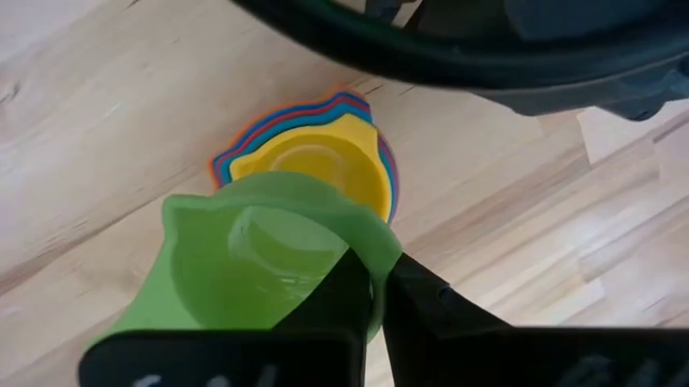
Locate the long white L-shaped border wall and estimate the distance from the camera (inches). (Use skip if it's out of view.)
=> skip
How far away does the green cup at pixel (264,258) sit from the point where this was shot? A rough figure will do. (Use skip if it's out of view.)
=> 5in
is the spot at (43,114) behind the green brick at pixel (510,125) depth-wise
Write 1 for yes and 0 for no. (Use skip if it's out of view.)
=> skip
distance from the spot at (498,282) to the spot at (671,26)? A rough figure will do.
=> 9in
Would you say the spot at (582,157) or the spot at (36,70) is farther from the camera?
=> The spot at (582,157)
